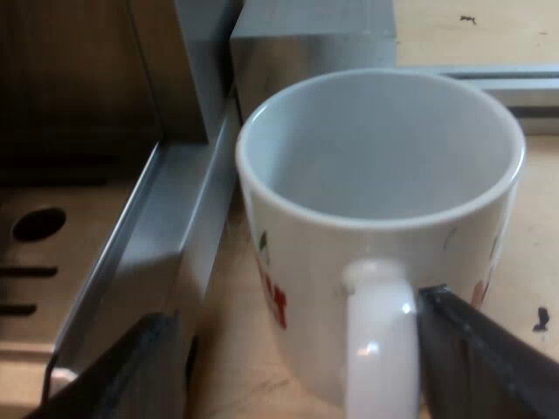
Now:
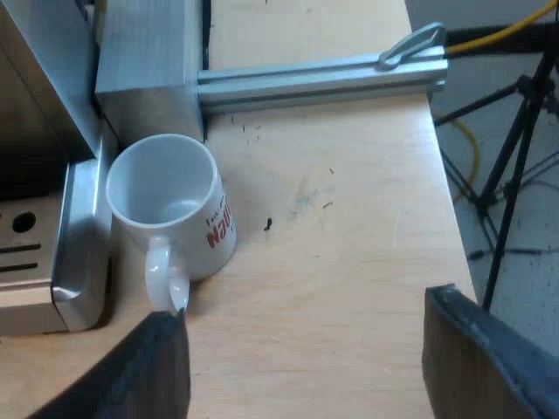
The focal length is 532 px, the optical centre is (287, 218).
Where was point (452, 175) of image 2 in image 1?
out of view
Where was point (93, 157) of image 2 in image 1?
[206, 141]
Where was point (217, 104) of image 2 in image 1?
hidden
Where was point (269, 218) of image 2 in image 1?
[542, 309]
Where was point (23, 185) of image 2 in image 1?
[64, 167]
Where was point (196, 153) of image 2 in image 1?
[440, 110]
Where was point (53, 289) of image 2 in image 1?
[54, 373]
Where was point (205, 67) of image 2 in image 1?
hidden
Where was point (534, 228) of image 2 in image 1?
out of view
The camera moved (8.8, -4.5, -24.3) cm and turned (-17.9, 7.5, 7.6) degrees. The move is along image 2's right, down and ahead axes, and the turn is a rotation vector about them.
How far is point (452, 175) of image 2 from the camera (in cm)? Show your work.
Match in image 1: out of view, so can't triangulate
Depth by eye: about 135.4 cm
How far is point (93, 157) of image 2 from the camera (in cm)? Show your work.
Match in image 1: (206, 141)
Lens distortion: small
With the camera's turn undone = (206, 141) rotated by (17.9, -7.5, -7.6) degrees = (97, -30)
Parallax in y = -30 - 157 = -187 px
Pixels from centre = -30 - 218 = -248 px
Depth = (focal length * move down - pixels from centre * move ahead) / parallax = (532 * (-4.5) - (-248) * (-24.3)) / (-187) = (-2394 - 6026.4) / (-187) = -8420.4 / (-187) = 45.0 cm
